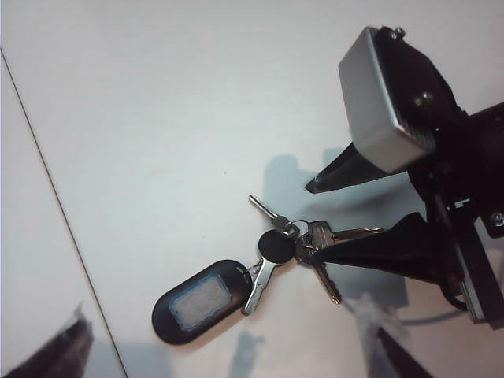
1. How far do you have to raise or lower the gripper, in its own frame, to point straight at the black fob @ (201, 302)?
Down 9.6 centimetres.
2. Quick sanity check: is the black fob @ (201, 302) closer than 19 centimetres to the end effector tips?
Yes.
